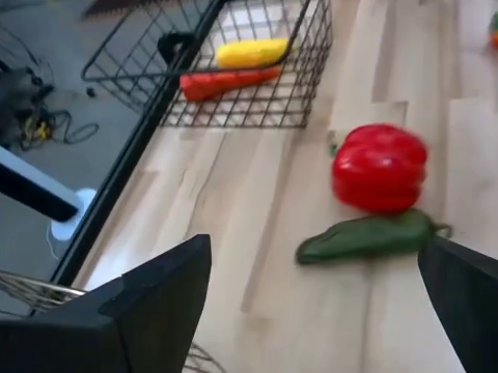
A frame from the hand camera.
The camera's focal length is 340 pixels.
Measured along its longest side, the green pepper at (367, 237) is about 12.0 centimeters.
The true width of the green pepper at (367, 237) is 3.4 centimeters.
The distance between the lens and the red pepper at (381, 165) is 28.0 centimeters.
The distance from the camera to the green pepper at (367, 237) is 28.8 centimeters.
